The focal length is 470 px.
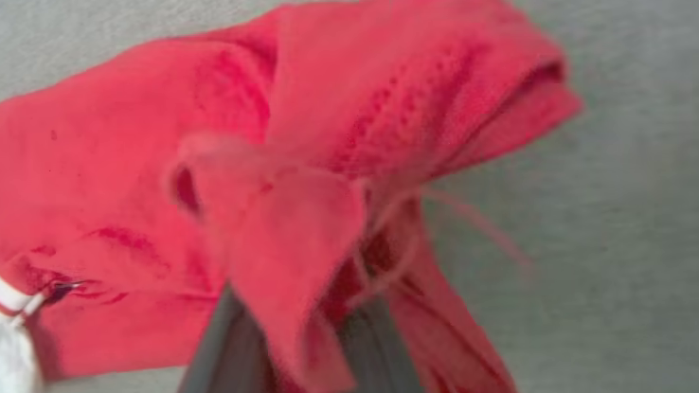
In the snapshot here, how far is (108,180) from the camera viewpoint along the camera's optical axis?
19.1cm

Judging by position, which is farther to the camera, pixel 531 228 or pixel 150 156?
pixel 150 156

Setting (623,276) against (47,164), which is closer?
(623,276)

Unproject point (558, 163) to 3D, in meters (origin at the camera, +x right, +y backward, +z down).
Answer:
(0.058, -0.135, -0.009)

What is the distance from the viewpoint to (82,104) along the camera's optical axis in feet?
0.634

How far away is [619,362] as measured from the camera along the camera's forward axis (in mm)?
133

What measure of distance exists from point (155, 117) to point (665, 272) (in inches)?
6.88

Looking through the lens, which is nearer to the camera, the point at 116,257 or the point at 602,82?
the point at 602,82

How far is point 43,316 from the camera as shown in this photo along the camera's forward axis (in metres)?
0.228

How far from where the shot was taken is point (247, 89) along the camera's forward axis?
16.1 cm

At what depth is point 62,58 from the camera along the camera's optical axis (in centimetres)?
22.1

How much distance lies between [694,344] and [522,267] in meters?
0.044

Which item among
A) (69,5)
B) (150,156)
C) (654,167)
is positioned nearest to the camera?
(654,167)

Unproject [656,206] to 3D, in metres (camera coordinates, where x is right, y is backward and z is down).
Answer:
(0.078, -0.126, 0.003)

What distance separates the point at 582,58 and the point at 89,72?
0.633 feet

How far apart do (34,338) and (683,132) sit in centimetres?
29.0

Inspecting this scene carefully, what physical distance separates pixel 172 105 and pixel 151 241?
0.059 meters

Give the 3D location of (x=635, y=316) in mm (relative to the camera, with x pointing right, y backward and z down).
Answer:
(75, -131, 32)

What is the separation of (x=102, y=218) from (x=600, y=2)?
19.9 centimetres

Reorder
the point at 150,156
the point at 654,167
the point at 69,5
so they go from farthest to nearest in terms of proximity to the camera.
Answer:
the point at 69,5 → the point at 150,156 → the point at 654,167

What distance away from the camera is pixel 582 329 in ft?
0.450

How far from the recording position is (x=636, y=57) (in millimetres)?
125

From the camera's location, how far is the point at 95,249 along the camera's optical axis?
0.198 metres
